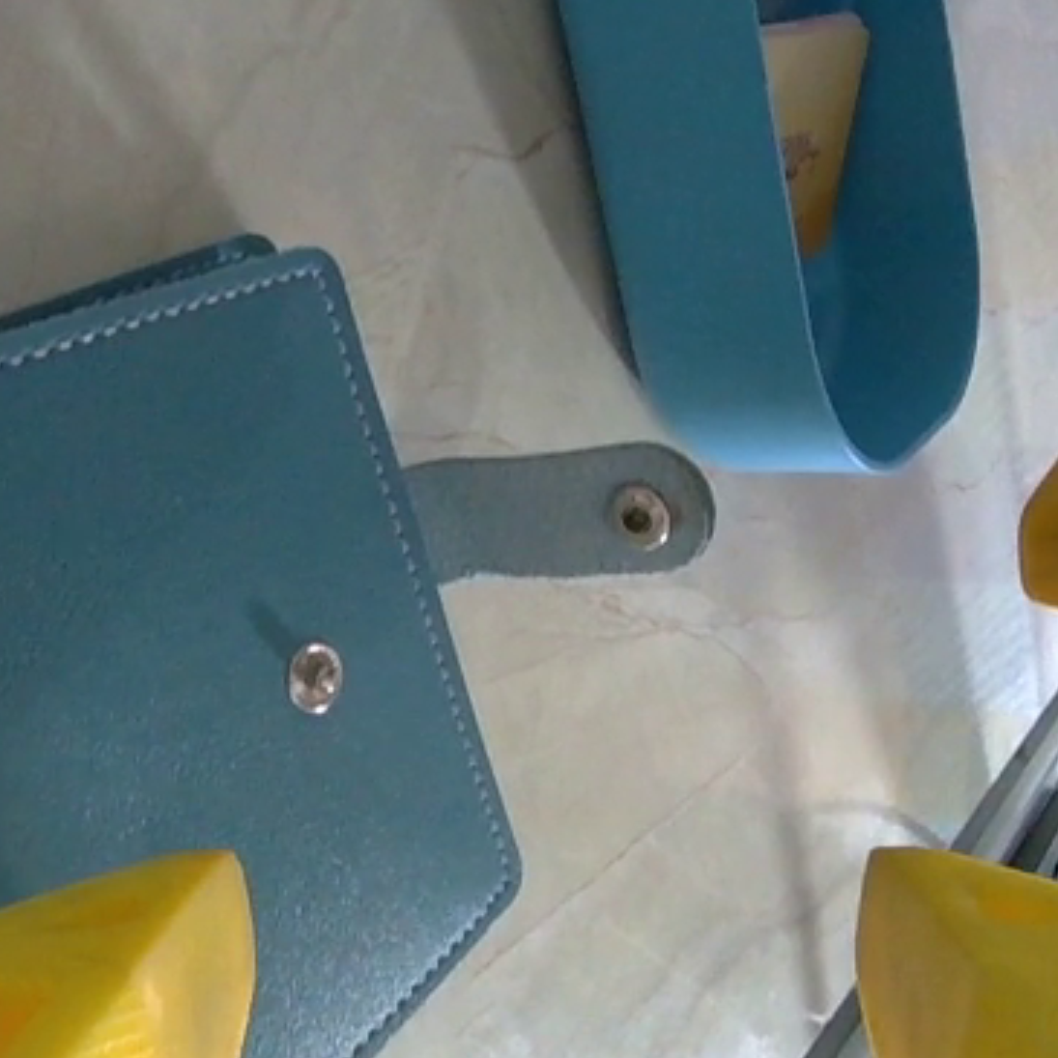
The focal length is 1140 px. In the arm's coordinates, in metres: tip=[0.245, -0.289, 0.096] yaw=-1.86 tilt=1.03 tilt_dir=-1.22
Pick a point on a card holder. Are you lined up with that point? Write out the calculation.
Card holder: at (111, 621)
Where the gripper would land, going straight down: (135, 822)
Offset right in the picture ≈ -0.004 m
Offset up in the picture ≈ 0.023 m
Picture right, in the arm's axes = (cos(yaw), sin(yaw)) = (cos(-1.86), sin(-1.86)) = (-0.285, -0.958)
Picture up, in the arm's axes = (-sin(yaw), cos(yaw)) = (0.958, -0.285)
Move = offset right × picture right + offset up × picture up = -0.004 × (-0.285, -0.958) + 0.023 × (0.958, -0.285) = (0.023, -0.003) m
New position = tip + move = (0.245, -0.289) + (0.023, -0.003) = (0.268, -0.292) m
Distance to move = √(0.023² + (-0.003)²) = 0.023 m
Lined up (within 0.02 m)? 0.023 ≥ 0.02, so no
